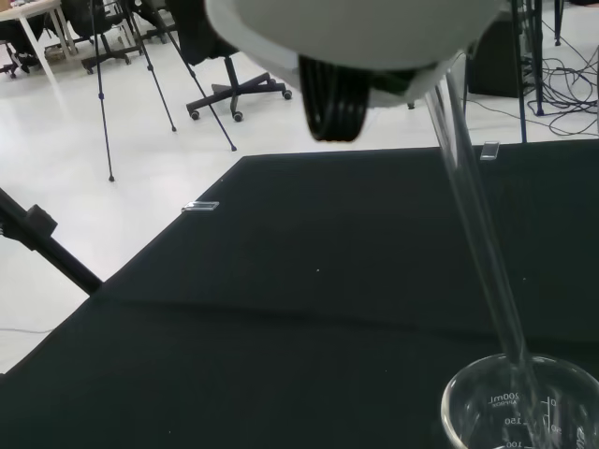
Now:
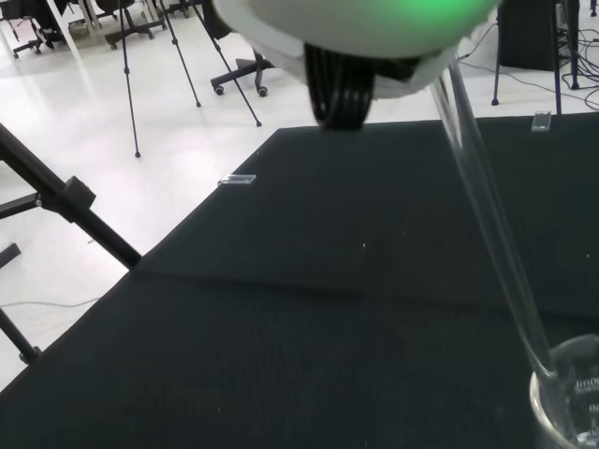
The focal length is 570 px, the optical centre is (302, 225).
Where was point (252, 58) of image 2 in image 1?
[227, 84]
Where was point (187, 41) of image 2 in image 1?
[163, 67]
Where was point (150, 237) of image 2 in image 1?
[122, 261]
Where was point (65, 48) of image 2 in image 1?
[40, 72]
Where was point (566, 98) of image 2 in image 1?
[531, 124]
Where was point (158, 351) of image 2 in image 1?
[114, 376]
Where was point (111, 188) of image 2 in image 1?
[80, 213]
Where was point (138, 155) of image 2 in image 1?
[111, 179]
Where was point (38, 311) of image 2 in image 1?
[7, 339]
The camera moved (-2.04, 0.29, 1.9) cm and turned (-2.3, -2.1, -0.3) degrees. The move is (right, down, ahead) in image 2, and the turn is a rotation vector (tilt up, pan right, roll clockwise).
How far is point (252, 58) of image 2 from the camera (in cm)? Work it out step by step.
Same point in image 1: (227, 84)
Lens distortion: small
Without the rotation = (227, 84) rotated by (2.3, 2.1, 0.3) degrees = (248, 60)
Shift in x = 248 − 252 = -4 px, too small to triangulate
Estimated depth ≈ 390.6 cm
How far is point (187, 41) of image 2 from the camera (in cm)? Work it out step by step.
Same point in image 1: (163, 67)
Lens distortion: small
Without the rotation = (163, 67) rotated by (2.3, 2.1, 0.3) degrees = (184, 43)
Shift in x = 184 − 187 = -3 px, too small to triangulate
Estimated depth ≈ 501.2 cm
